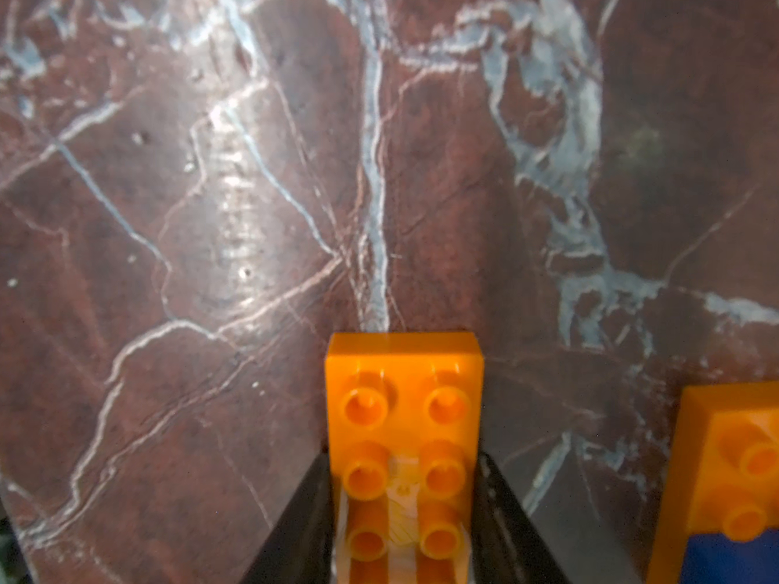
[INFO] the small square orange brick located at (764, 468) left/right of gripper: Right.
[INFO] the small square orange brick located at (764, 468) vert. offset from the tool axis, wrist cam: Up: 11 mm.
